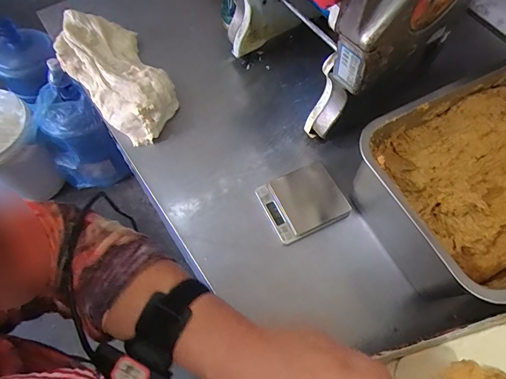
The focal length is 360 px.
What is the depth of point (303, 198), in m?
0.576
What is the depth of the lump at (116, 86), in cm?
66.2
